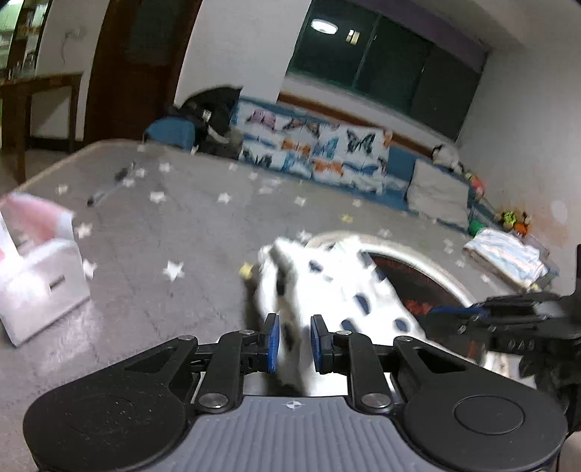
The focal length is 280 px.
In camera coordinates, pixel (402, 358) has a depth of 8 centimetres.
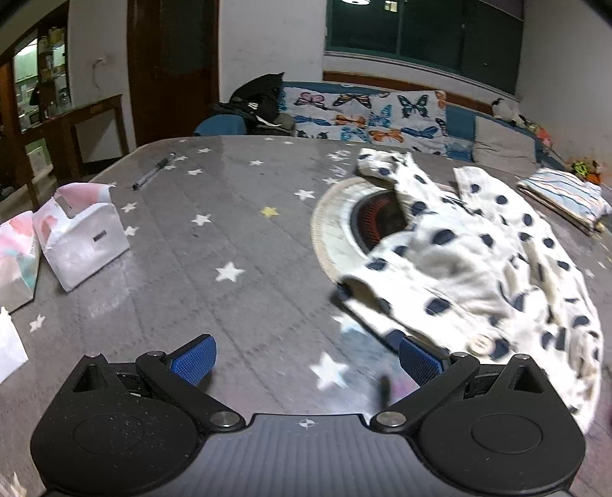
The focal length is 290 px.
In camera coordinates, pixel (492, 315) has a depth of 17 centimetres.
